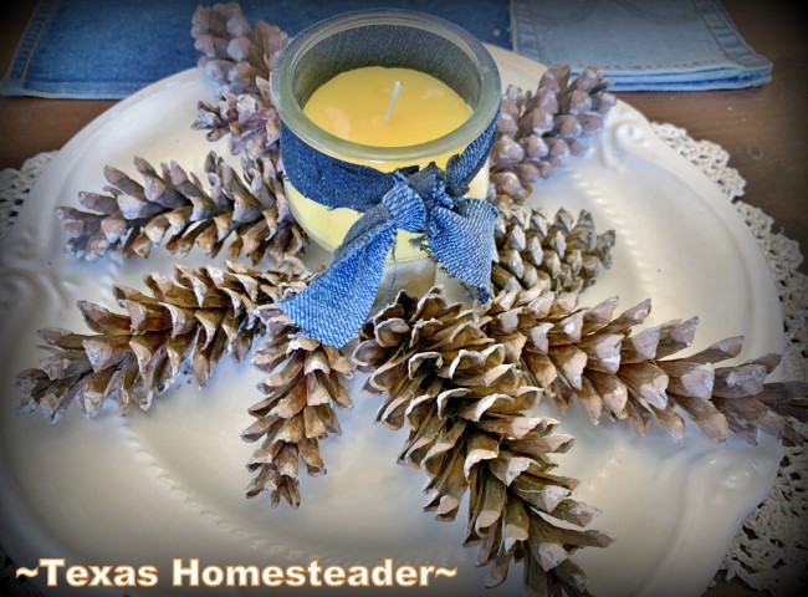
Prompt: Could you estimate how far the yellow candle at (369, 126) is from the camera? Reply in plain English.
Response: The z-distance from the camera to the yellow candle at (369, 126) is 46.6 cm.

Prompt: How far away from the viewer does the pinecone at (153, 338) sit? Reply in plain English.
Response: The estimated depth of the pinecone at (153, 338) from the camera is 44.8 cm.

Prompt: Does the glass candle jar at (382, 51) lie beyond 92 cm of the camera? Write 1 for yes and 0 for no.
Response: 0

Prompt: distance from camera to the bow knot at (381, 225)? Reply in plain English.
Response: In camera coordinates, the bow knot at (381, 225) has a depth of 42.6 cm.

